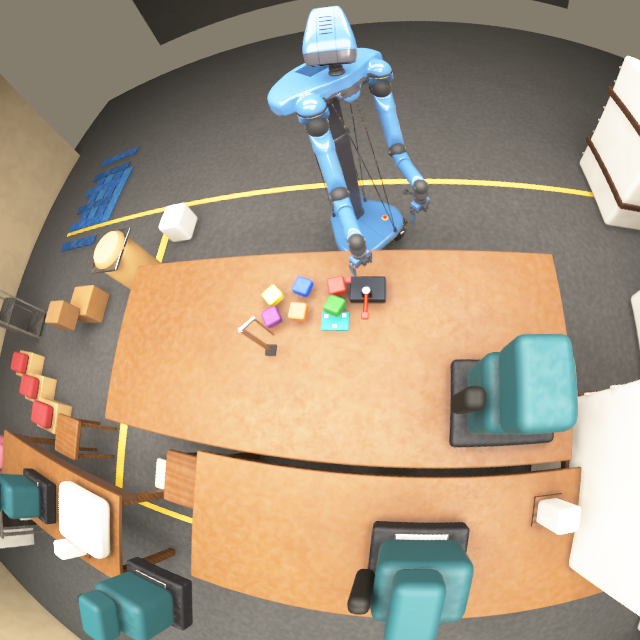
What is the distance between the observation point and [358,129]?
3115 mm

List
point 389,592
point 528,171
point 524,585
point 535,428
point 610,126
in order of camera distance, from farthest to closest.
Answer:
point 528,171 → point 610,126 → point 524,585 → point 389,592 → point 535,428

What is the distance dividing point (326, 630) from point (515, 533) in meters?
1.673

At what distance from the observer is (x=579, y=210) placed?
2.270 meters

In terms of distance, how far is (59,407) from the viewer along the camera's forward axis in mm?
2600

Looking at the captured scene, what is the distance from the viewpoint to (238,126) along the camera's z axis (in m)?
3.613

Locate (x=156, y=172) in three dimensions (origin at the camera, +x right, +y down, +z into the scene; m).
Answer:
(-2.218, -2.001, 3.701)

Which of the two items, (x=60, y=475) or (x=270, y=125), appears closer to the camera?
(x=60, y=475)

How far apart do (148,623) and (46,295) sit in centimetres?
446.9

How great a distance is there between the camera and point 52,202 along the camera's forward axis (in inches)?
174.55

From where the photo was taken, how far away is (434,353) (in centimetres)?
145.3

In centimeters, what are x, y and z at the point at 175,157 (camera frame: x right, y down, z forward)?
(-195.5, -219.9, 370.9)

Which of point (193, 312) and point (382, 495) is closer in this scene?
point (382, 495)

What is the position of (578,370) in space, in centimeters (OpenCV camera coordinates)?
(195.7, 38.2, 189.0)

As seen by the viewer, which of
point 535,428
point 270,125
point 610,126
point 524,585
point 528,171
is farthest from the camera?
point 270,125

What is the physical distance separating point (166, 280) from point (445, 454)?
191.3 centimetres

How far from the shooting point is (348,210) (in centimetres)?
142.5

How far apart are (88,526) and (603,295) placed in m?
4.215

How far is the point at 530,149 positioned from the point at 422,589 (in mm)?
3754

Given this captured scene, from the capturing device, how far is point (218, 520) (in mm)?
1449

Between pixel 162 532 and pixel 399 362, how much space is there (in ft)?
8.137

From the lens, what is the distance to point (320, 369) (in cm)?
155.0
